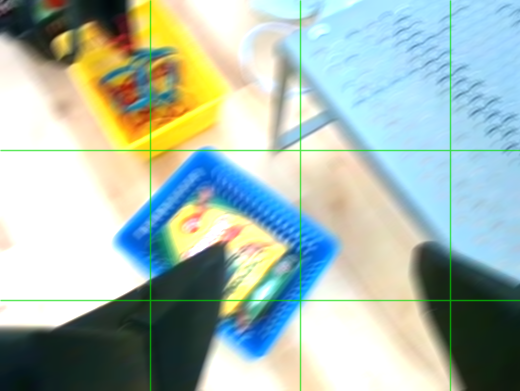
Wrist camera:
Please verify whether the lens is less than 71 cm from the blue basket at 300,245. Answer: Yep.
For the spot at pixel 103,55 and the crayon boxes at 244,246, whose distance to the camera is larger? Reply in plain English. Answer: The spot at pixel 103,55 is more distant.
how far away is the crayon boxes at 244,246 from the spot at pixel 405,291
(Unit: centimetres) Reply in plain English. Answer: About 16.5 cm, straight-line.
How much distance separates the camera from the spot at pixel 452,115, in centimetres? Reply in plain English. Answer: Depth: 22.6 cm.
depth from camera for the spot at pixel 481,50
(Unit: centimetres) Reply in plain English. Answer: I'd say 24.6 cm.
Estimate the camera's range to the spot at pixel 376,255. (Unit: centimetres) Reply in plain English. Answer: About 34.8 cm.
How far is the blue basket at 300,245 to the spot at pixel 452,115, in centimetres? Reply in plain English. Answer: Somewhere around 17.0 cm.
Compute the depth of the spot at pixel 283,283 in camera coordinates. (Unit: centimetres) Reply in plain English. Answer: Estimated at 31.1 cm.
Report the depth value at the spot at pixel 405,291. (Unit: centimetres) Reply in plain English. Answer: 33.5 cm from the camera.
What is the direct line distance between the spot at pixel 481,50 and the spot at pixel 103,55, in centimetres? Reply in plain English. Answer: Around 37.5 cm, point to point.
